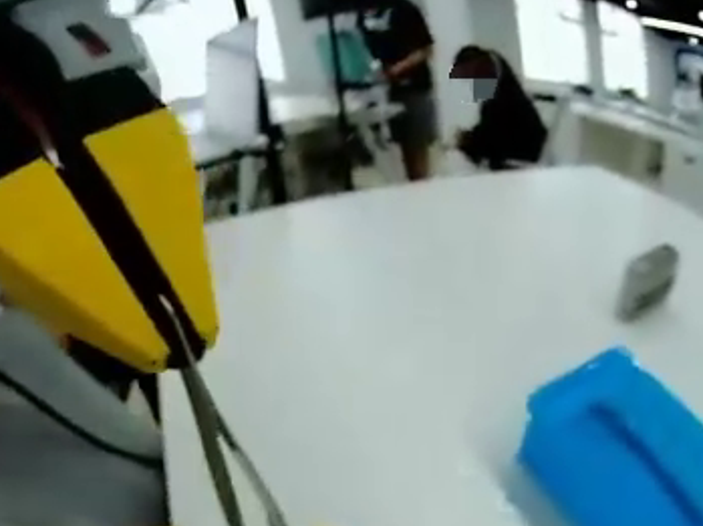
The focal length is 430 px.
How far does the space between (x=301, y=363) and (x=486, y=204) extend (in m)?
0.522

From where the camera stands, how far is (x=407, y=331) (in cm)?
42.2

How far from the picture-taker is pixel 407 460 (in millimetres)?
282

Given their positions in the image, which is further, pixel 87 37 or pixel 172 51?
pixel 172 51

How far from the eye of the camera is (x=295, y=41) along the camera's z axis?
3261 millimetres

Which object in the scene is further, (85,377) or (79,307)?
(85,377)

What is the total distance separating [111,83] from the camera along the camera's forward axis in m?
0.081

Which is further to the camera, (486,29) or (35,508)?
(486,29)

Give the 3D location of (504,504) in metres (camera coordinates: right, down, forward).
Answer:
(0.114, 0.154, 0.243)

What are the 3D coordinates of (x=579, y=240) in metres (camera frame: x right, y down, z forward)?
(0.371, -0.047, 0.618)

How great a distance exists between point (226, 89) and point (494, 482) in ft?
2.591

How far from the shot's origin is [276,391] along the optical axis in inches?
13.69

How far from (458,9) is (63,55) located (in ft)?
12.071

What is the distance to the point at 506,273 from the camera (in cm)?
52.6

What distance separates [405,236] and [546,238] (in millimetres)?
229

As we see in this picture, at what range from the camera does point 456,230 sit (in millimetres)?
649

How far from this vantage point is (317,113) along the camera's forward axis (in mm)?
2002
